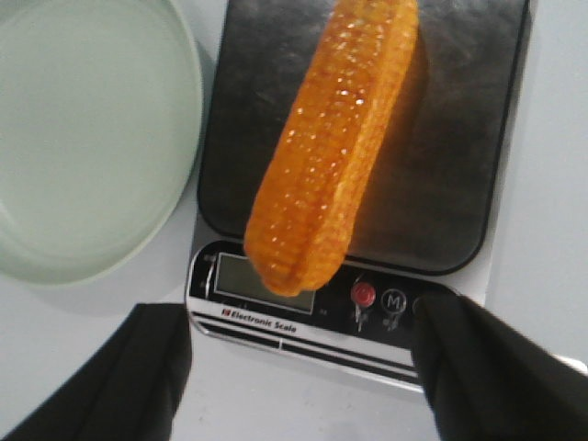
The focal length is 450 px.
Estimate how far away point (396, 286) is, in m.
0.214
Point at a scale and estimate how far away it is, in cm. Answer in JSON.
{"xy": [424, 234], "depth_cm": 19.8}
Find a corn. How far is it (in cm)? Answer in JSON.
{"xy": [299, 231], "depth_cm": 17.1}
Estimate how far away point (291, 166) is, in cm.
17.5
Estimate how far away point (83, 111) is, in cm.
28.8
